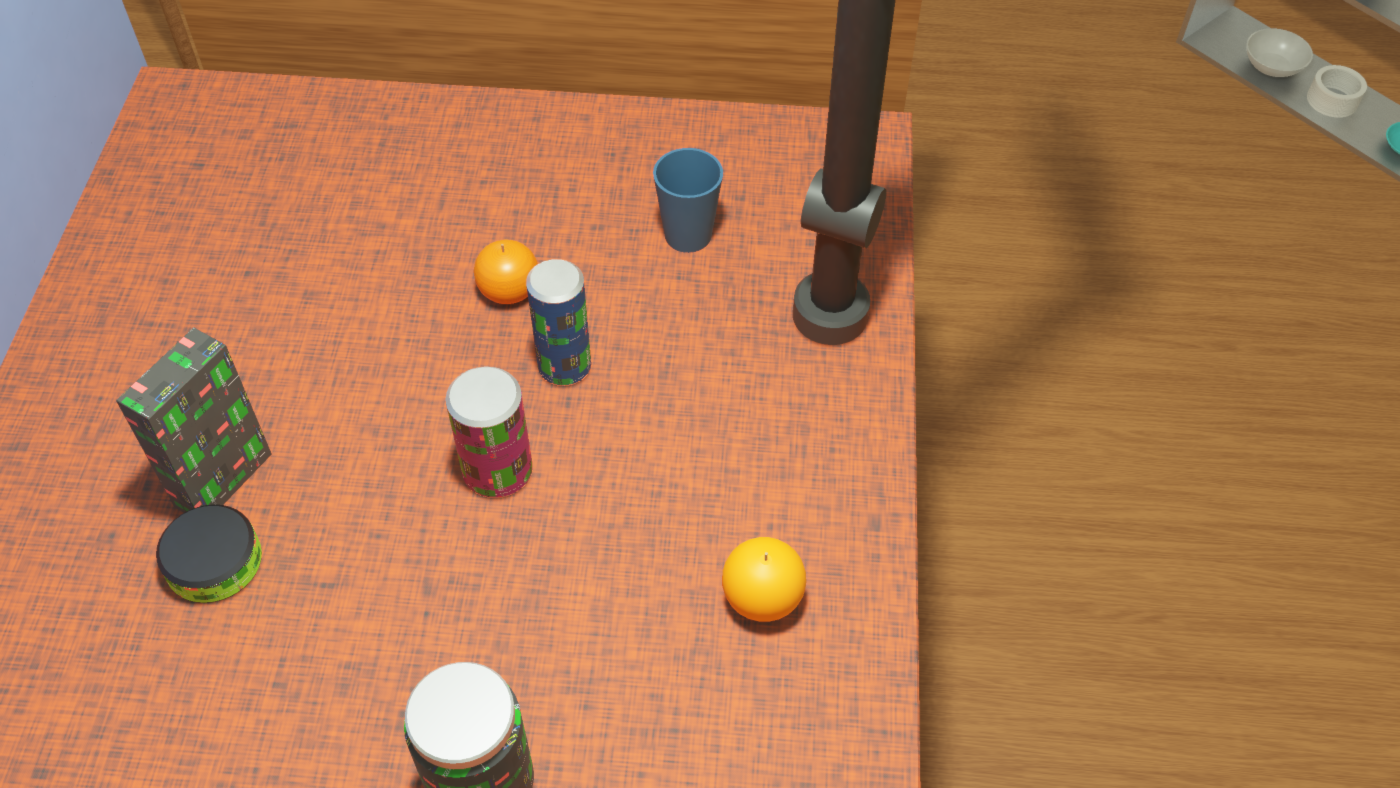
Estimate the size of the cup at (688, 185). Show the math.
Real size ≈ 10.8 cm
Edges: (688, 148), (688, 252)
Size in the image = 252 - 148 = 104 px
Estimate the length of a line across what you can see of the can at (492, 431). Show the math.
Real size ≈ 6.4 cm
Edges: (454, 439), (526, 425)
Size in the image = √((526 - 454)² + (439 - 425)²) = 73 px
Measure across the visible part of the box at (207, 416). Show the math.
Real size ≈ 9.9 cm
Edges: (144, 451), (246, 395)
Size in the image = √((246 - 144)² + (451 - 395)²) = 116 px
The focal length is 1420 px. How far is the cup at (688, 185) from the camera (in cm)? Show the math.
Distance = focal length × real size / size in the image = 1420 × 10.8 / 104 = 147.5 cm
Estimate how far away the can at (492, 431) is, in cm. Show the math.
Distance = focal length × real size / size in the image = 1420 × 6.4 / 73 = 124.5 cm
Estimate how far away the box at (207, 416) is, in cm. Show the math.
Distance = focal length × real size / size in the image = 1420 × 9.9 / 116 = 121.2 cm
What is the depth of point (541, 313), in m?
1.307
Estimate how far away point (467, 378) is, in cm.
124.9
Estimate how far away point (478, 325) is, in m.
1.442
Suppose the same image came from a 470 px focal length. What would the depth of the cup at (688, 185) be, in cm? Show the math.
Distance = focal length × real size / size in the image = 470 × 10.8 / 104 = 48.8 cm
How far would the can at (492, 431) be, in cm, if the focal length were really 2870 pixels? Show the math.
Distance = focal length × real size / size in the image = 2870 × 6.4 / 73 = 251.6 cm
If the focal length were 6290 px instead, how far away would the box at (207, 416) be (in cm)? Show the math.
Distance = focal length × real size / size in the image = 6290 × 9.9 / 116 = 536.8 cm
